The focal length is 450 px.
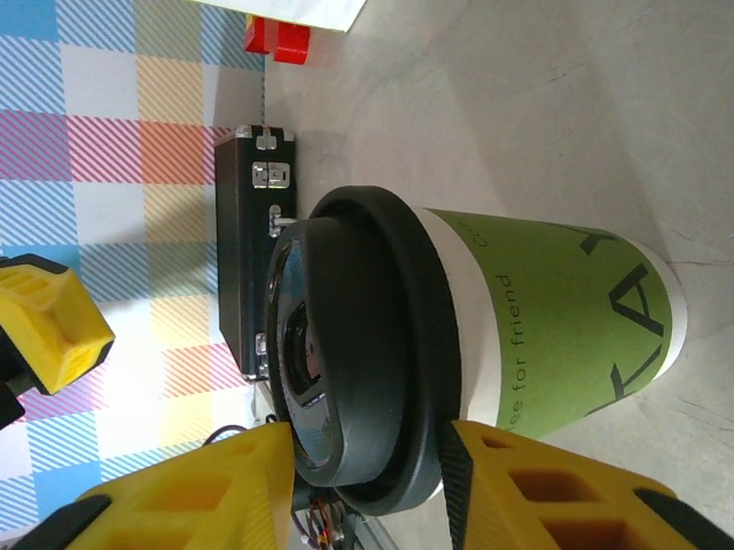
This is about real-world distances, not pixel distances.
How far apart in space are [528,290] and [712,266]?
8.2cm

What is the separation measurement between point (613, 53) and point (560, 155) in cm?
4.2

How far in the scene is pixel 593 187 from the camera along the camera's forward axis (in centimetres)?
18.2

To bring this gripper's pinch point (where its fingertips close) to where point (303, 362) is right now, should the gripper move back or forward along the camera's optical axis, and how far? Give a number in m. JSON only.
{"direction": "forward", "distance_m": 0.024}

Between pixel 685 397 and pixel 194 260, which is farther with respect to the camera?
pixel 194 260

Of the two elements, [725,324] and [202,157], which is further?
[202,157]

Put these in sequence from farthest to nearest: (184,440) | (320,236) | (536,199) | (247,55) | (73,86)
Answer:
(184,440) > (247,55) > (73,86) > (536,199) > (320,236)

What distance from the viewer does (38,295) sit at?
0.17 metres

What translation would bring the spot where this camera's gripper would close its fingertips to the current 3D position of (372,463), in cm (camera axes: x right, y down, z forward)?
(0.1, 0.5, 0.3)

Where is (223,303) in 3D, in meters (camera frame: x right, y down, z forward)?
(-0.197, 0.038, 0.640)

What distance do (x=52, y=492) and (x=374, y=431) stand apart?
0.81 m

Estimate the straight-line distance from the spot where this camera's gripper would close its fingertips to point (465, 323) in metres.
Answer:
0.03

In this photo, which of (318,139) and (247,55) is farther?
(247,55)

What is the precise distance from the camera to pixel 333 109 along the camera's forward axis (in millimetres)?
415

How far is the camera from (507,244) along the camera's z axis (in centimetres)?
11.6

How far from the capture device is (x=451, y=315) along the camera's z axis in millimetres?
96

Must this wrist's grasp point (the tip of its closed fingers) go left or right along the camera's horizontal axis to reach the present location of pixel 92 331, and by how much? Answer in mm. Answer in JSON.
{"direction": "left", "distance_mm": 105}

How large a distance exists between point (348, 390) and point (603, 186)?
145 millimetres

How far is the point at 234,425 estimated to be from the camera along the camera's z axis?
30.76 inches

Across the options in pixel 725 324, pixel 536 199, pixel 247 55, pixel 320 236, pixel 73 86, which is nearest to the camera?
pixel 320 236

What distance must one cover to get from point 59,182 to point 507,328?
26.85 inches

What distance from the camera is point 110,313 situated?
66.7 cm

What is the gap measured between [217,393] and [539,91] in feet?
2.36

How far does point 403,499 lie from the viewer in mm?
98

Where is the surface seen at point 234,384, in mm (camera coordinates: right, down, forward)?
(-222, 188, 785)

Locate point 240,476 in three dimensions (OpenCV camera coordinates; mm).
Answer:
(-18, 30, 68)

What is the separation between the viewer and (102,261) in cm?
64.7
